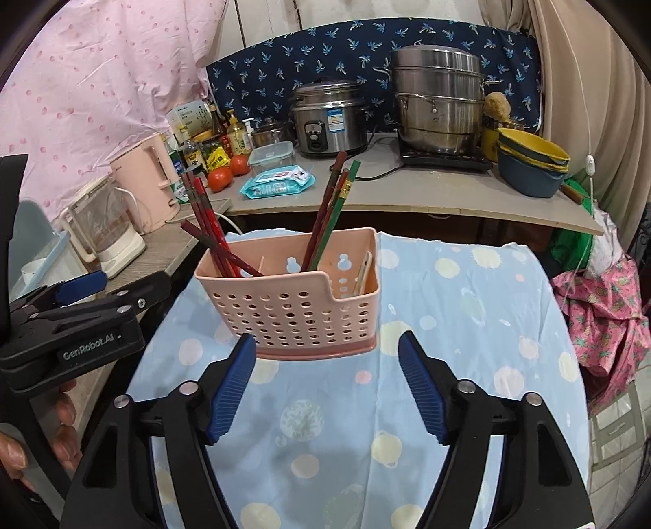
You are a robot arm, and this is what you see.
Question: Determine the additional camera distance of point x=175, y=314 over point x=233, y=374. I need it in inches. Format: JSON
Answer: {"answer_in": 11.9}

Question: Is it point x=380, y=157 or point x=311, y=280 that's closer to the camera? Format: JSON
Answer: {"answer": "point x=311, y=280"}

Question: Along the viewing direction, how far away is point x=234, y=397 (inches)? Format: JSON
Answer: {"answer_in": 3.3}

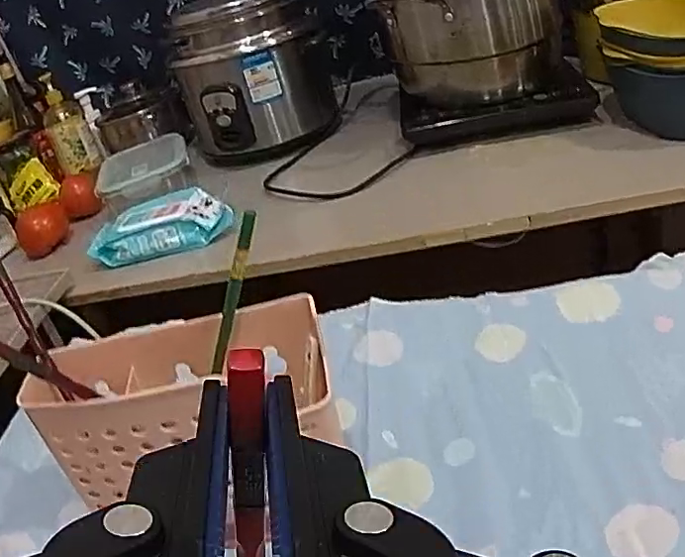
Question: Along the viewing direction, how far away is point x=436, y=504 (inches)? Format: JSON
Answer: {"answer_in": 15.1}

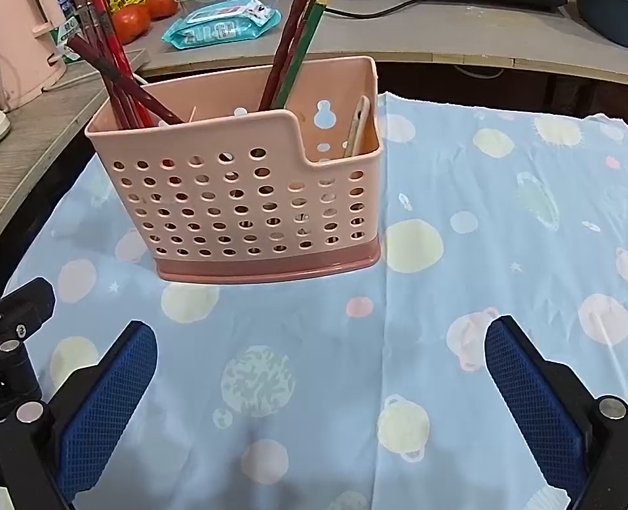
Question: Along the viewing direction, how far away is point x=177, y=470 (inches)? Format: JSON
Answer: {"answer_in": 9.1}

